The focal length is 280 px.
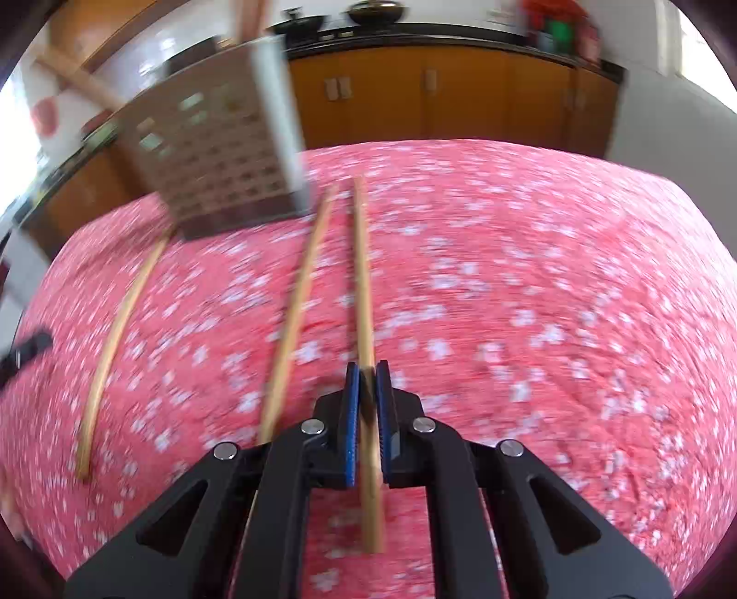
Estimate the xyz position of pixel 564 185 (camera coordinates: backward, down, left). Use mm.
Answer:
(-229, -120, -208)

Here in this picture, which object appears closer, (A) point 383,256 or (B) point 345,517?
(B) point 345,517

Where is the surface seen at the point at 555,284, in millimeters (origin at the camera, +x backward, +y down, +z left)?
(-154, -9, -120)

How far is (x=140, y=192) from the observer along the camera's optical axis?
1.354m

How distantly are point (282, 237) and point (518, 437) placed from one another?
0.662ft

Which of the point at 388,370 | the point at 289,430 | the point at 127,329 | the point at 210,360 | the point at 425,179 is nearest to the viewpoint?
the point at 289,430

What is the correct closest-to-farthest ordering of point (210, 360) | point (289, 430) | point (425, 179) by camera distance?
1. point (289, 430)
2. point (210, 360)
3. point (425, 179)

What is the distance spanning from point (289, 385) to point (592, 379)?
0.160 meters

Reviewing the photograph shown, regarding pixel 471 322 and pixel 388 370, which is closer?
pixel 388 370

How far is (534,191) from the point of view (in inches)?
8.69

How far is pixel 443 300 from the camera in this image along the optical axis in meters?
0.157

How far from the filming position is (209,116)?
141 mm

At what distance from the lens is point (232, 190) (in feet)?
0.640

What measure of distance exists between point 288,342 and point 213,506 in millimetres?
105

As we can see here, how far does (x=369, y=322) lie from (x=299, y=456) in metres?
0.093

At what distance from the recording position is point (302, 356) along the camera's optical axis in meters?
0.143

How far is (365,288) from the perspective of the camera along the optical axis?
16.5 centimetres

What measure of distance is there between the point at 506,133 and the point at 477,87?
302 mm

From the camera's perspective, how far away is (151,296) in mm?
186

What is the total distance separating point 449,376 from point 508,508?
8.2 centimetres

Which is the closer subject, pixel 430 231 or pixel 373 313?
pixel 373 313

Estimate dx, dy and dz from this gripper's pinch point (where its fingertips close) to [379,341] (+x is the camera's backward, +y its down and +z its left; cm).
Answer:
(-1.6, -1.5, -0.5)

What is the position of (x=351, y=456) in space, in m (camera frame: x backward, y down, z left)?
(-0.071, 0.044, 0.005)

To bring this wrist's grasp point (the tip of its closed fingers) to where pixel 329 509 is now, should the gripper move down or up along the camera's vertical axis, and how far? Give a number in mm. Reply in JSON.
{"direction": "down", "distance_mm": 53}

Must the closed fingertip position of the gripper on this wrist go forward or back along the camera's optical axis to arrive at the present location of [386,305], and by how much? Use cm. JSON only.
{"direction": "forward", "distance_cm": 2.9}

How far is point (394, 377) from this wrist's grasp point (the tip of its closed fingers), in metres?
0.012

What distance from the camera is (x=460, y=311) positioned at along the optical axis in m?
0.151
